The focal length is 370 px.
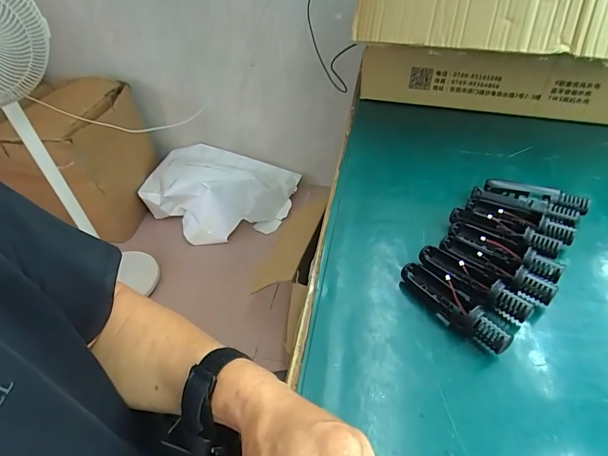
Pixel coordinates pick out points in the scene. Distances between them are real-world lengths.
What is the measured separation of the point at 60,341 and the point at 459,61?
2.267ft

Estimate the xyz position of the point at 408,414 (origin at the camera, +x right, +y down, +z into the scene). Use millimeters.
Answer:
(90, 160, 315)

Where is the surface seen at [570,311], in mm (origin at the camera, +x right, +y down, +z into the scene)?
(280, 88, 385)

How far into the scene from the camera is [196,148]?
1725mm

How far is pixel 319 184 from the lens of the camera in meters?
1.887

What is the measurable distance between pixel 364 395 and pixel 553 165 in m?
0.469

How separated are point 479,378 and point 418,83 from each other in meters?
0.554

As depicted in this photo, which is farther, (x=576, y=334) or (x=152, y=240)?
(x=152, y=240)

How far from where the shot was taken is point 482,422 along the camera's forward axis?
0.311 meters

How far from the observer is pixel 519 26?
521mm

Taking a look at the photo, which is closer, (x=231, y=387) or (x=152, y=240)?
(x=231, y=387)

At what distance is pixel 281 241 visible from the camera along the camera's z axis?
1.598 meters

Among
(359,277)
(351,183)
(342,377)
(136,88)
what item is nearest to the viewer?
(342,377)

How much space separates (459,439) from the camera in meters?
0.301

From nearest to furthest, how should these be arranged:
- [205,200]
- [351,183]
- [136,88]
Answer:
[351,183] → [205,200] → [136,88]

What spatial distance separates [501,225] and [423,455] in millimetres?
276

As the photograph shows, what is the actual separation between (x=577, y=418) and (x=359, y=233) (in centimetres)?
28.1

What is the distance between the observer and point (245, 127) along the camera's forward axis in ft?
5.816

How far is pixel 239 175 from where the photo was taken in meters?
1.615

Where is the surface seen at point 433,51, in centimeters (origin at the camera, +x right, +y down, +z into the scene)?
(22.0, -29.8, 62.0)

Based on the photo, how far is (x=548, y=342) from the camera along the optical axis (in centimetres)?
36.0

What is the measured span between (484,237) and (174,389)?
368mm

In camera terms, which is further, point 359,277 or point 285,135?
point 285,135
